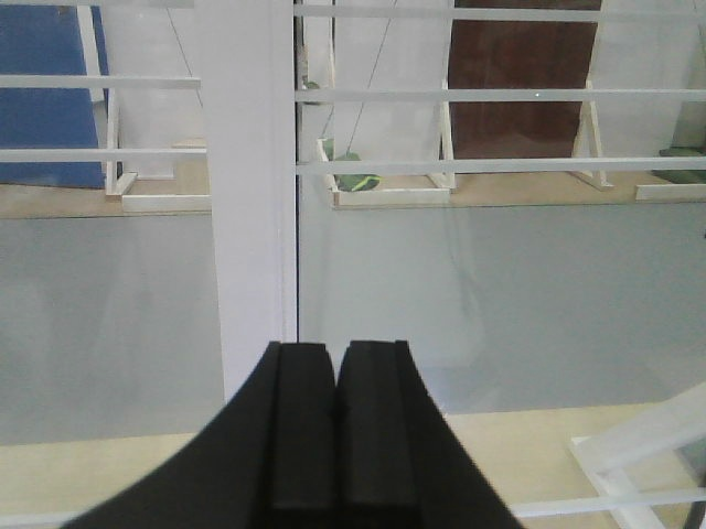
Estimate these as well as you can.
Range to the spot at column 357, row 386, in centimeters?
9.3 centimeters.
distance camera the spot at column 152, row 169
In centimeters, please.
48.3 centimeters.
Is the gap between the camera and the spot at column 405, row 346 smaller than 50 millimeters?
No.
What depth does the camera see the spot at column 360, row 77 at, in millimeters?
465 millimeters.
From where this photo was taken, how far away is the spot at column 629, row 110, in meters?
0.511 meters.
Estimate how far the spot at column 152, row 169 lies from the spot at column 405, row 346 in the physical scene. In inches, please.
16.6 inches.
